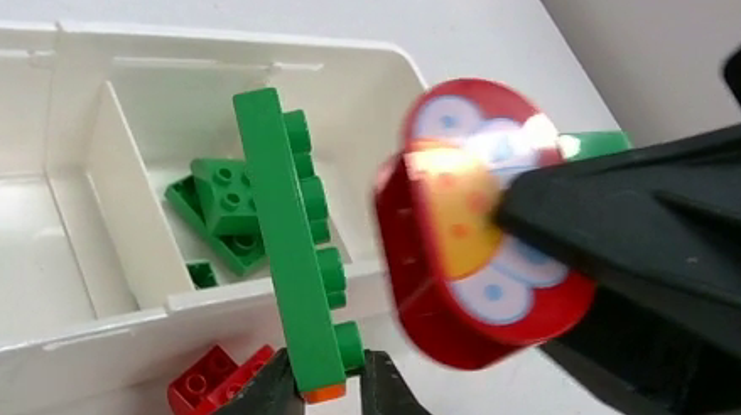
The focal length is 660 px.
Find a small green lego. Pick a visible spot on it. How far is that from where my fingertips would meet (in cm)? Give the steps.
Where the fingertips would meet: pixel (342, 364), depth ≈ 14.9 cm
Small green lego: pixel (223, 186), depth ≈ 34.7 cm
Forward = object depth - fingertip depth = 34.7 - 14.9 = 19.8 cm
Right of the fingertips ≈ -7.0 cm
Down from the fingertips ≈ -7.2 cm
Straight-line distance = √(forward² + right² + down²) = √(19.8² + (-7.0)² + (-7.2)²) = 22.2 cm
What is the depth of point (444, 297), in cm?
14.0
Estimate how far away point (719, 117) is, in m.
0.667
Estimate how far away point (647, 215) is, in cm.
14.7
